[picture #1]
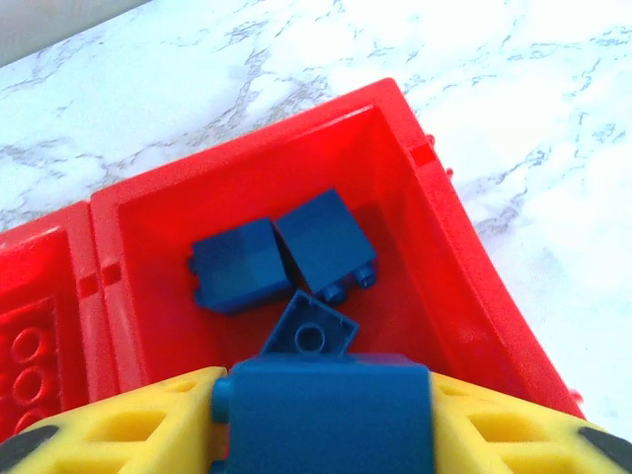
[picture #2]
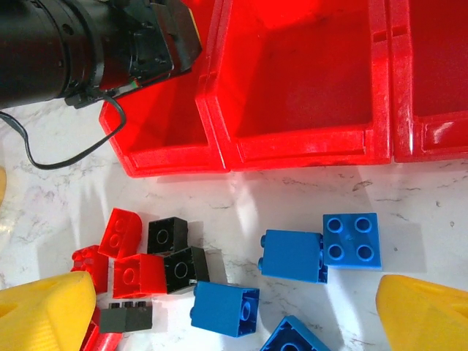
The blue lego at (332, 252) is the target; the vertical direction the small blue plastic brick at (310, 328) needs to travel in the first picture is up.
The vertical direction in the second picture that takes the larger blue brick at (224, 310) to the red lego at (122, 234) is up.
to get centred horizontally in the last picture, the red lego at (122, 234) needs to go right.
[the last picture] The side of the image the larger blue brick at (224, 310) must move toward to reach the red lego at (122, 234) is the left.
